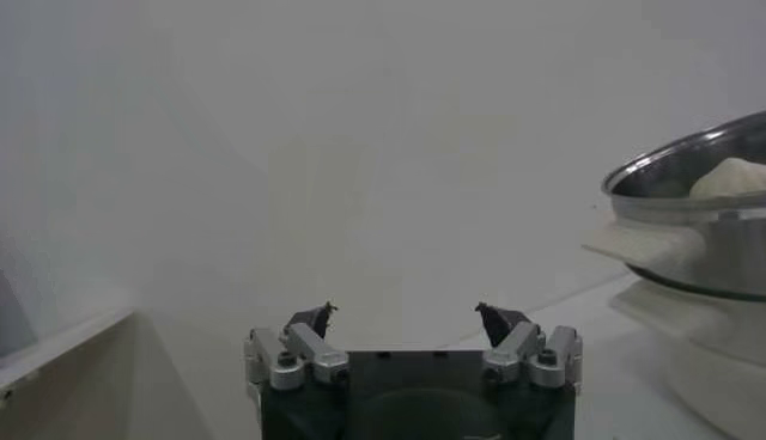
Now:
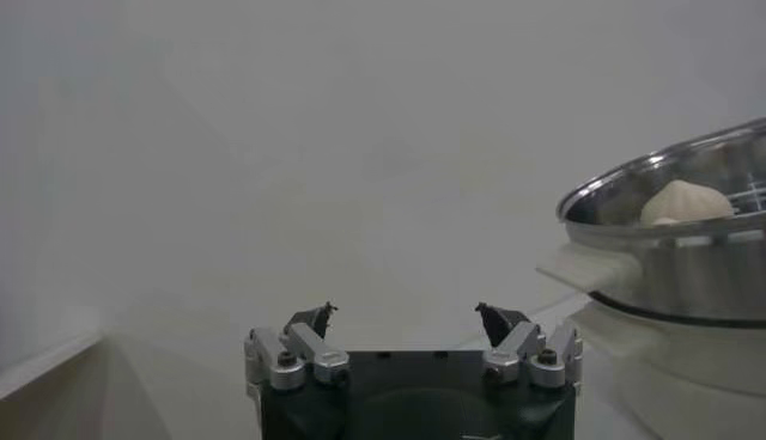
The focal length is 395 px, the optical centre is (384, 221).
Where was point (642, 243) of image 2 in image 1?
[702, 216]
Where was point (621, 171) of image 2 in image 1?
[672, 148]
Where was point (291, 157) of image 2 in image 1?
[320, 134]
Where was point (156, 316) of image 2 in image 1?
[184, 292]
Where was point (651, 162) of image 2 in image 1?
[707, 138]
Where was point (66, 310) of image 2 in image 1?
[98, 284]
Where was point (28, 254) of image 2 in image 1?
[62, 228]
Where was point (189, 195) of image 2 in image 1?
[218, 172]
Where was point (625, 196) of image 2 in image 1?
[672, 174]
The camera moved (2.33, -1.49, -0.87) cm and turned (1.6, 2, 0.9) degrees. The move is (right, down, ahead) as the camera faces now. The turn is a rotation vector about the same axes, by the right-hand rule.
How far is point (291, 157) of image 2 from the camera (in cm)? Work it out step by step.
Match in image 1: (320, 134)
Lens distortion: small
Corrected for the turn = (320, 134) rotated by (-1.6, -2, -0.9) degrees = (305, 146)
Shift in x = 305 - 291 = 14 px
Pixels from centre = 305 - 384 = -79 px
Depth = (focal length × move right - pixels from centre × move ahead) / shift = (395 × 2.33 - (-79) × (-0.87)) / 14 = (920.35 - 68.73) / 14 = 851.62 / 14 = 60.8 cm
